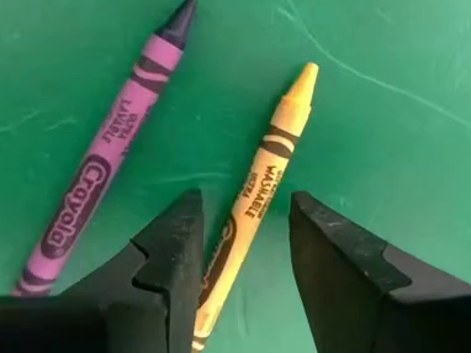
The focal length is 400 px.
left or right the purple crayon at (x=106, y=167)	left
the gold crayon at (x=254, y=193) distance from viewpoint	10.6 centimetres
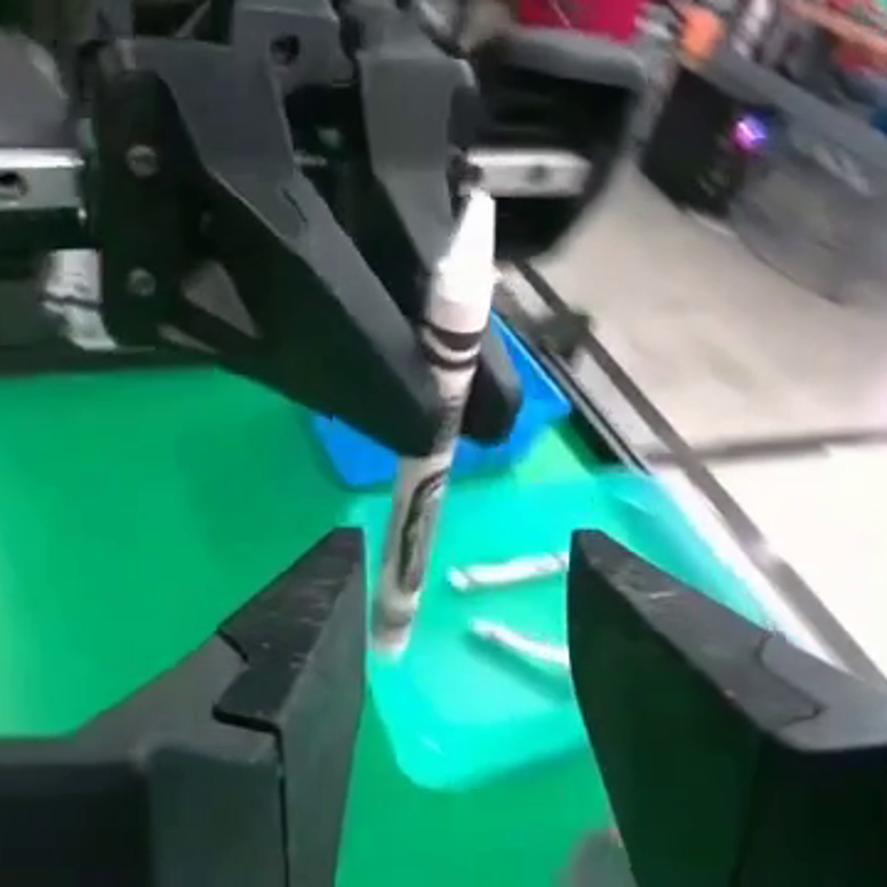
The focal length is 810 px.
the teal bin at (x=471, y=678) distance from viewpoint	40.0 centimetres
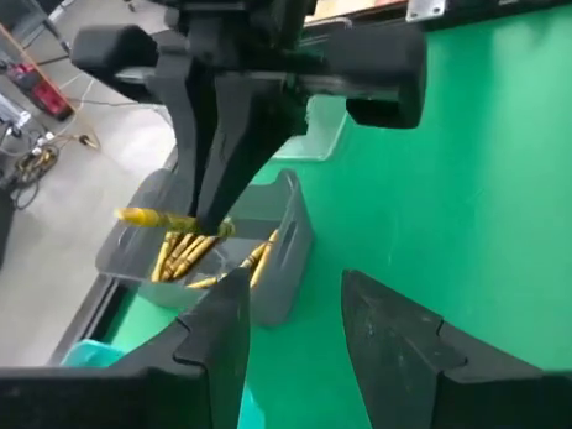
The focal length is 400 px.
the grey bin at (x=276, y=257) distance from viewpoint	33.5 centimetres
